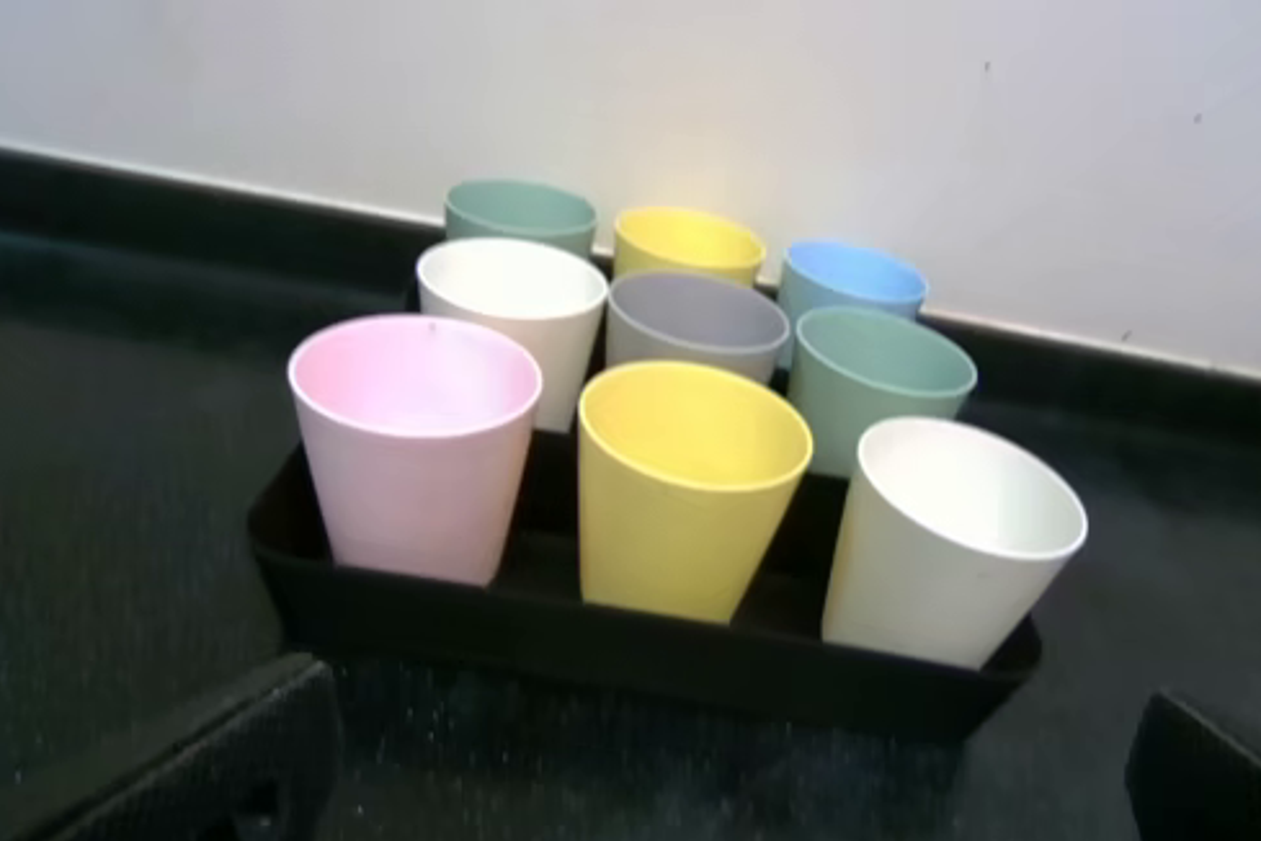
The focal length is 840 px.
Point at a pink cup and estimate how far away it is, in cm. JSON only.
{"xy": [413, 385], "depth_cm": 29.6}
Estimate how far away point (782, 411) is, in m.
0.292
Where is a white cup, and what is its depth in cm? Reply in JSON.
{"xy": [906, 576], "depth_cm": 25.5}
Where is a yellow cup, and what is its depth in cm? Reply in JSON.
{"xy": [694, 439], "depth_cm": 31.2}
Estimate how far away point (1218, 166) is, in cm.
48.1
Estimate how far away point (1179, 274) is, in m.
0.517
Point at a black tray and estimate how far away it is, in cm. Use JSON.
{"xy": [756, 666], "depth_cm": 27.8}
